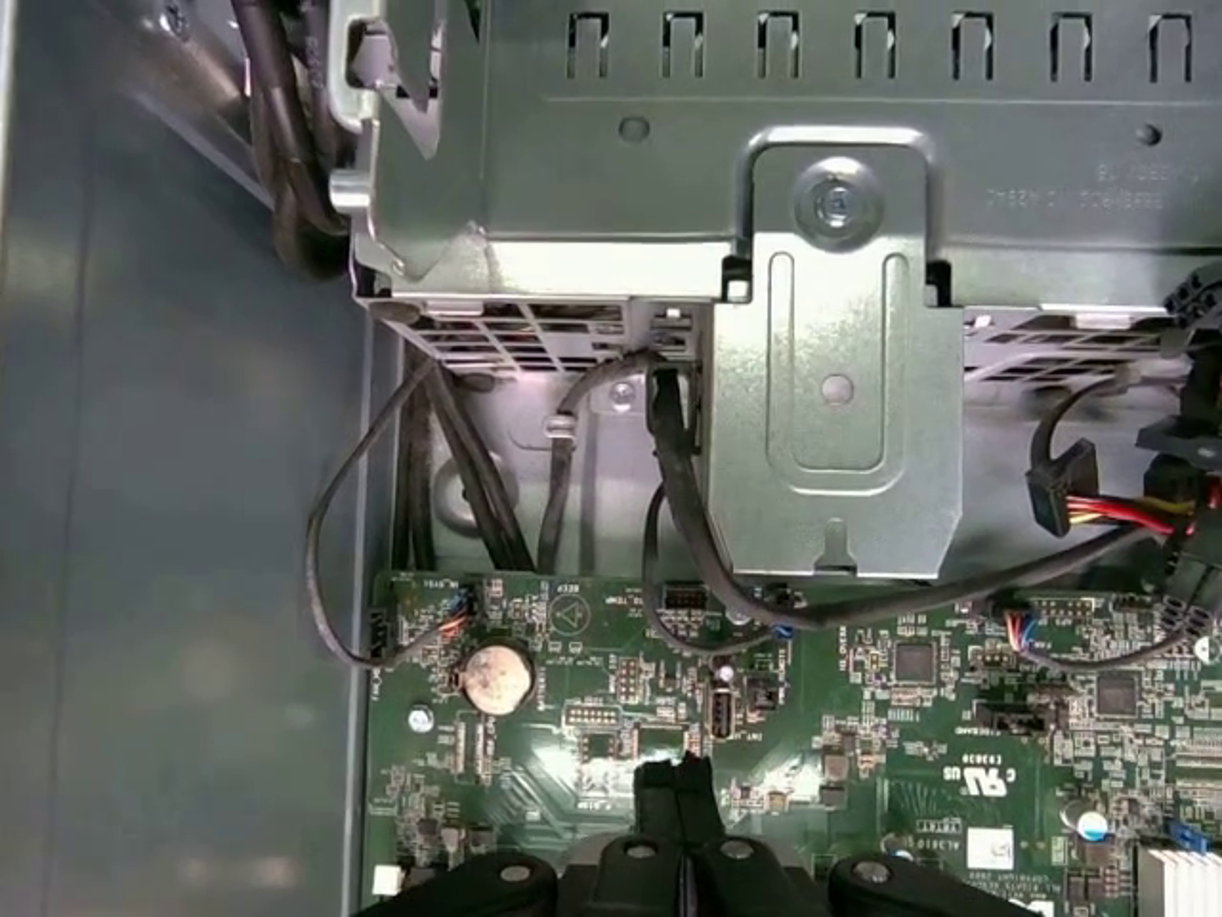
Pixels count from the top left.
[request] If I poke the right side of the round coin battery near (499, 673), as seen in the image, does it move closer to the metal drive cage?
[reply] no
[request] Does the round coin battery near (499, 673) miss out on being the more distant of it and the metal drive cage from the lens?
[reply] no
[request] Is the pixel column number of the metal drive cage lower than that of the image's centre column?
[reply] no
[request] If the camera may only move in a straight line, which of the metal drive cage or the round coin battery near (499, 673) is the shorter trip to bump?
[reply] the metal drive cage
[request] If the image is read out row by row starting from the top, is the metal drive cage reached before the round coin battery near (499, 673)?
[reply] yes
